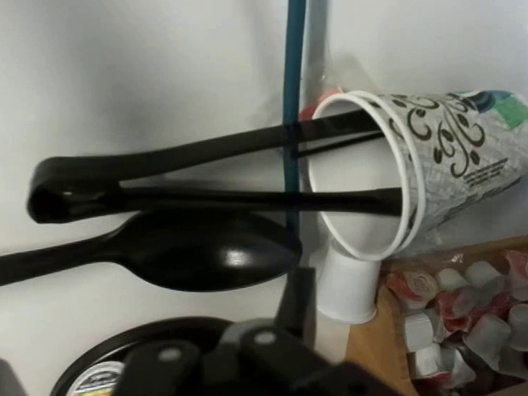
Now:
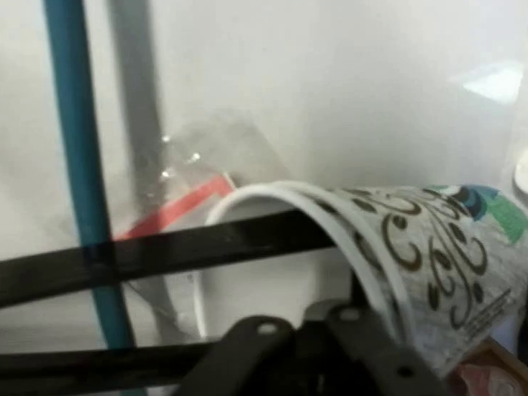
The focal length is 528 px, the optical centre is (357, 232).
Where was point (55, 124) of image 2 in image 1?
[282, 56]
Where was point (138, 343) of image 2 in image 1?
[299, 190]
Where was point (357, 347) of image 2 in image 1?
on the gripper
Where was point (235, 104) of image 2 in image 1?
[372, 48]
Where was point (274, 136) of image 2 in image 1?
[392, 68]
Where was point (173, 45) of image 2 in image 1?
[343, 13]
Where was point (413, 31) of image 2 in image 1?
[485, 3]
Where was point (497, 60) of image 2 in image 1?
out of view
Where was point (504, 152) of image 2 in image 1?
out of view
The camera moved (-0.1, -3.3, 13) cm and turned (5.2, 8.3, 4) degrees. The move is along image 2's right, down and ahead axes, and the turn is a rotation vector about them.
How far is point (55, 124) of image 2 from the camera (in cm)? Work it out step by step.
In image 1: (282, 56)
Lens distortion: small
With the camera's turn undone = (282, 56) rotated by (-5.2, -8.3, -4) degrees = (194, 111)
Shift in x = 194 - 55 = 139 px
Pixels from centre = 194 - 357 = -163 px
Depth = (focal length * move right - pixels from centre * move ahead) / shift = (528 * (-0.1) - (-163) * 13) / 139 = (-52.8 - (-2119)) / 139 = 2066.2 / 139 = 14.9 cm
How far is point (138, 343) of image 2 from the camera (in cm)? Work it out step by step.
In image 1: (299, 190)
Lens distortion: small
With the camera's turn undone = (299, 190) rotated by (-5.2, -8.3, -4) degrees = (219, 245)
Shift in y = 245 - 343 = -98 px
Pixels from centre = 245 - 232 = 13 px
Depth = (focal length * move down - pixels from centre * move ahead) / shift = (528 * (-3.3) - 13 * 13) / (-98) = (-1742.4 - 169) / (-98) = -1911.4 / (-98) = 19.5 cm
